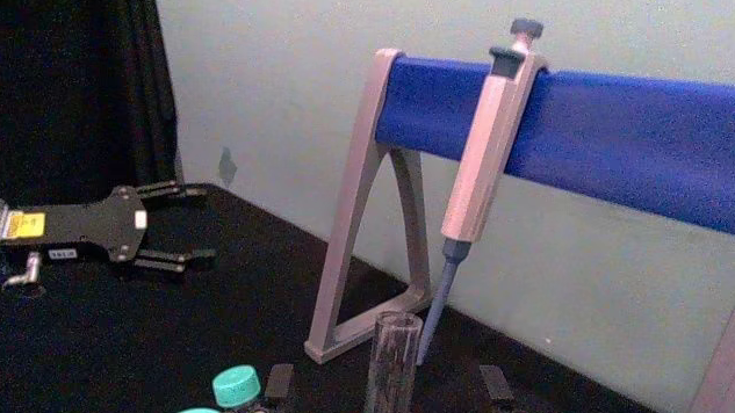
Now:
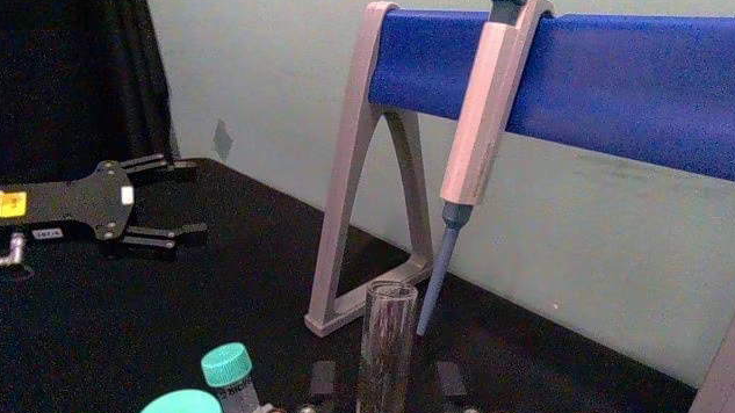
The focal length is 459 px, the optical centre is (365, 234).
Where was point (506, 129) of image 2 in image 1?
[504, 172]
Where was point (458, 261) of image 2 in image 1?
[455, 294]
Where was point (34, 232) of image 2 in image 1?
[50, 252]
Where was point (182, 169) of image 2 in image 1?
[194, 197]
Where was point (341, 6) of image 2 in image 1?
[351, 47]
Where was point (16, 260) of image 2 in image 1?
[32, 278]
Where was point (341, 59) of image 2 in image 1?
[348, 96]
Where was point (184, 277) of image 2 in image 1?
[187, 300]
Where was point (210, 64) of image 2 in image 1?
[220, 94]
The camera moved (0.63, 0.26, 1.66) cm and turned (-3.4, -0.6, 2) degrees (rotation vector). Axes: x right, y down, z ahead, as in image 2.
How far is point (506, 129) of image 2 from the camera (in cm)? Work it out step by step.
Same point in image 1: (504, 172)
Lens distortion: small
Corrected for the turn = (504, 172) rotated by (3.4, 0.6, -2) degrees = (508, 139)
Parallax in y = 139 - 129 = 10 px
Pixels from centre = 139 - 234 = -95 px
Depth = (focal length * move down - pixels from centre * move ahead) / parallax = (459 * 0.26 - (-95) * 1.66) / 10 = (119.34 - (-157.7)) / 10 = 277.04 / 10 = 27.7 cm
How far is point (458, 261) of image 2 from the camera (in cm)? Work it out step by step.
Same point in image 1: (455, 294)
Lens distortion: small
Corrected for the turn = (455, 294) rotated by (3.4, 0.6, -2) degrees = (461, 263)
Parallax in x = 461 - 458 = 3 px, too small to triangulate
Estimated depth: about 50.2 cm
